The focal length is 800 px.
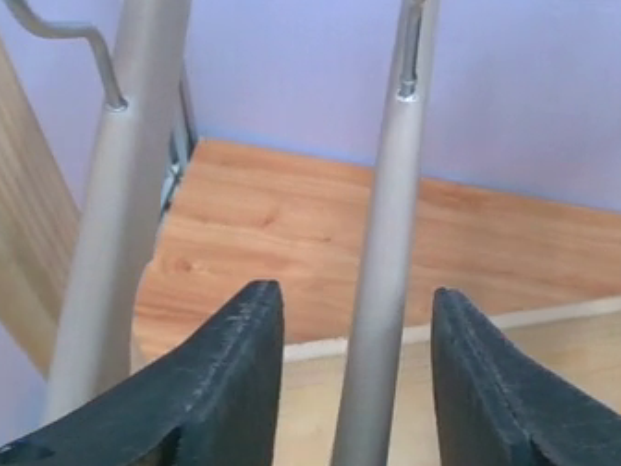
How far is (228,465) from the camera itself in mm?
100

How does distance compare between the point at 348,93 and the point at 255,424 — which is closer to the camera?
the point at 255,424

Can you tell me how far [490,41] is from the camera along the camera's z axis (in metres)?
0.637

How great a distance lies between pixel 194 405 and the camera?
0.090 metres

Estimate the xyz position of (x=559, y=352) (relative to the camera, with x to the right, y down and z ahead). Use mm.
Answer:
(213, 101, 676)

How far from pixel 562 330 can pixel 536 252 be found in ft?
0.349

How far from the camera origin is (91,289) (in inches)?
6.03

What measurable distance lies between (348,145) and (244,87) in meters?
0.115

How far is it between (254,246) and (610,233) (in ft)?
1.116

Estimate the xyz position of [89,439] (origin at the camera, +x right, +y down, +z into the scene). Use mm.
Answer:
(-21, 20, 79)

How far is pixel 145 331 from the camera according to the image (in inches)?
27.57

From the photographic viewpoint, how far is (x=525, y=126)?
2.313ft

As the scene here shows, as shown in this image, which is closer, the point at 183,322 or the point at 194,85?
the point at 183,322

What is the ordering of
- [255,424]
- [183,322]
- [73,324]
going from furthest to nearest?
1. [183,322]
2. [73,324]
3. [255,424]

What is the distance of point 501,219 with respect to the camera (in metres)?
0.763

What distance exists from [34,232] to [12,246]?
13mm

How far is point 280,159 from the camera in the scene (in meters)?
0.808

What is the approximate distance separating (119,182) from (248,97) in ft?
2.008

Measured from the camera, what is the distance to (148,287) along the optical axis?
0.724 metres

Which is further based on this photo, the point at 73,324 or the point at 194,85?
the point at 194,85

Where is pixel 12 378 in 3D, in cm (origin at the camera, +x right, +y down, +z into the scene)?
(-21.7, 10.5, 59.6)

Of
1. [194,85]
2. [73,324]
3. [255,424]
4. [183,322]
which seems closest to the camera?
[255,424]
